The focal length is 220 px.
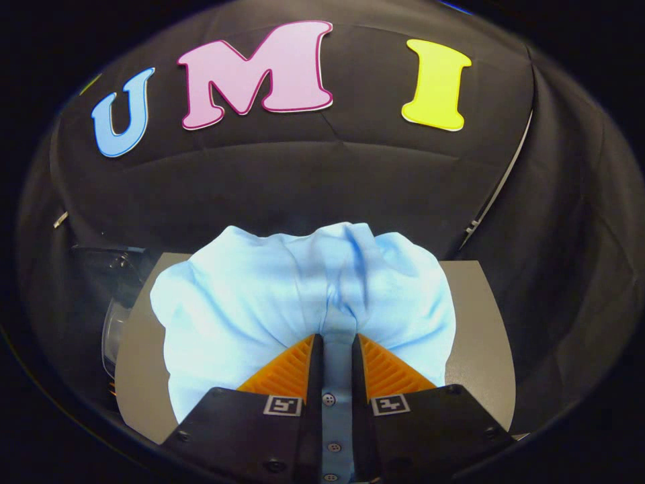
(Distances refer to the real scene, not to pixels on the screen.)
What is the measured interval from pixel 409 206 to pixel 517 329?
1.982 feet

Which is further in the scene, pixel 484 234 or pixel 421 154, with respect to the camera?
pixel 484 234

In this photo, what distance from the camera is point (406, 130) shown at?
416 millimetres

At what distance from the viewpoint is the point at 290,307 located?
0.516 ft

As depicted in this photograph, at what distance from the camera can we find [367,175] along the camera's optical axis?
1.696ft

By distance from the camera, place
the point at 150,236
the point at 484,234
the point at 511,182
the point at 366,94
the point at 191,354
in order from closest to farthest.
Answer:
the point at 191,354
the point at 366,94
the point at 511,182
the point at 484,234
the point at 150,236

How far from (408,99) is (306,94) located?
0.219 metres

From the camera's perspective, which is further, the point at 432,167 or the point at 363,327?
the point at 432,167

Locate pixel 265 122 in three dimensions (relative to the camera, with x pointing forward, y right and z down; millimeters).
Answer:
(412, -132, -308)

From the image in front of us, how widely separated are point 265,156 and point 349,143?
0.655 ft

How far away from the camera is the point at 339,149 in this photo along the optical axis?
1.532 feet

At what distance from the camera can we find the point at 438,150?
0.445m

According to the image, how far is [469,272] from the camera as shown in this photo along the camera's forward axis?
0.211 metres

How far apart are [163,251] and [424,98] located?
102.9cm

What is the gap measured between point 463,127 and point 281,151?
1.475ft

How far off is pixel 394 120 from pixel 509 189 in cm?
42.0

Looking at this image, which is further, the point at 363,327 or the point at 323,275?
the point at 323,275

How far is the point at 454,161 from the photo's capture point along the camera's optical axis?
459mm

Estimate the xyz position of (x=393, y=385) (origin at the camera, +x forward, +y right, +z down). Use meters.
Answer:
(0.076, 0.031, 0.075)

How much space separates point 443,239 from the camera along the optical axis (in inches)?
26.72

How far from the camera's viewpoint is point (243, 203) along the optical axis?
57.8cm

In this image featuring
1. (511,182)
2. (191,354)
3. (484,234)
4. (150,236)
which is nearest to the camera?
(191,354)

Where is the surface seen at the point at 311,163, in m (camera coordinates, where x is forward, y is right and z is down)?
(0.495, -0.029, -0.216)
